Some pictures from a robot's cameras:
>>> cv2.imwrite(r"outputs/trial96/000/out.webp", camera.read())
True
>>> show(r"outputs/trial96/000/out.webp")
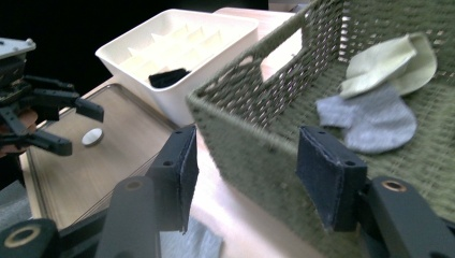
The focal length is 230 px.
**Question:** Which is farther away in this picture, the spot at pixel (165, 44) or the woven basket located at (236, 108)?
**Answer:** spot at pixel (165, 44)

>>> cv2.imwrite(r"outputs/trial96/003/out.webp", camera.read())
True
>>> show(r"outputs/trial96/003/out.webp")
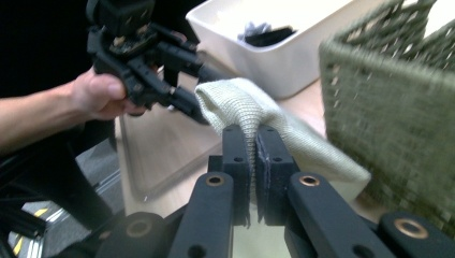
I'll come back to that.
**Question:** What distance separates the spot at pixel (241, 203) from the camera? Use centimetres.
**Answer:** 8

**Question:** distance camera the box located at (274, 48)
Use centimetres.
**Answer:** 24

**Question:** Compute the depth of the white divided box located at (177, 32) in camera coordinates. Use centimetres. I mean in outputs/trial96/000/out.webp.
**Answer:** 51

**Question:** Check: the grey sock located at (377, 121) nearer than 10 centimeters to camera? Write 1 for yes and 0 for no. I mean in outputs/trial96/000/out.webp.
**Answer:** 0

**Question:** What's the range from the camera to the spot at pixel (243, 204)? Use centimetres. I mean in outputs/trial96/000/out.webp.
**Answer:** 24

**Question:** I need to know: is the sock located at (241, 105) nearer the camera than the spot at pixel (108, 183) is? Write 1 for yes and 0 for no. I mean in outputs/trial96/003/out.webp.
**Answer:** 1

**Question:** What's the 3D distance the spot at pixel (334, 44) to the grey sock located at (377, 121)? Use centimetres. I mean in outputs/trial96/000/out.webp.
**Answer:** 15

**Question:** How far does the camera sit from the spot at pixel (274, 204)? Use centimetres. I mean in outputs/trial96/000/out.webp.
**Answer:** 20

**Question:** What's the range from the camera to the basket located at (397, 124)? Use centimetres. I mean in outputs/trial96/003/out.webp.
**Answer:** 12

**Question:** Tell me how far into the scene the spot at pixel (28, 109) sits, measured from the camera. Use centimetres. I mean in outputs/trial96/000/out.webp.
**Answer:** 30

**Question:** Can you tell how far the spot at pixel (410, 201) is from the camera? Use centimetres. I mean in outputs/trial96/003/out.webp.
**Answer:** 14

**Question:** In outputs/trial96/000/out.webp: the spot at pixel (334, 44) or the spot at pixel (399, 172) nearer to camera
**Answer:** spot at pixel (399, 172)

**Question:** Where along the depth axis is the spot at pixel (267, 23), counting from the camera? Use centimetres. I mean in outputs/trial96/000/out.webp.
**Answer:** 53

